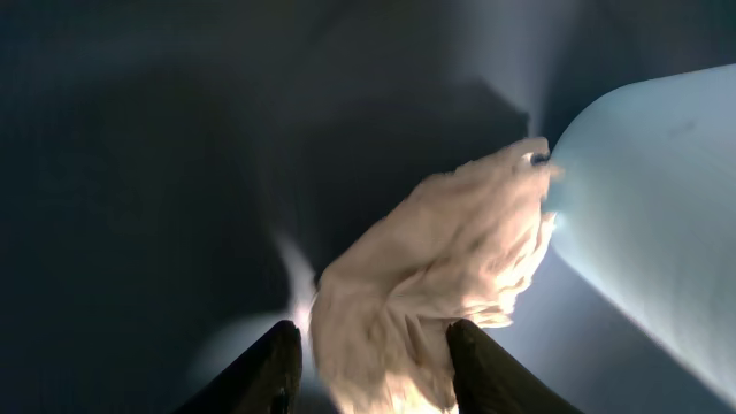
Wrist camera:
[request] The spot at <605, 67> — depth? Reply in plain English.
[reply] The range from the camera to the spot at <605, 67> is 108 millimetres.
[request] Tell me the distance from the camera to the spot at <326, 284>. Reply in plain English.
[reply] The photo places the spot at <326, 284> at a depth of 96 millimetres.
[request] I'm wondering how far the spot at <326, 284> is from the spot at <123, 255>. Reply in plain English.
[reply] The vector from the spot at <123, 255> to the spot at <326, 284> has a length of 51 millimetres.
